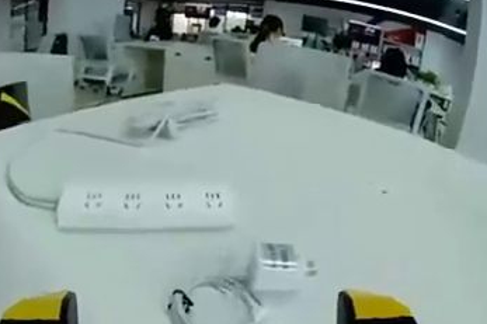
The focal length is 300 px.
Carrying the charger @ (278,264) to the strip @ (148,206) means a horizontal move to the left in the frame.
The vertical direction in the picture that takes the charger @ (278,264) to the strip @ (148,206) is up.
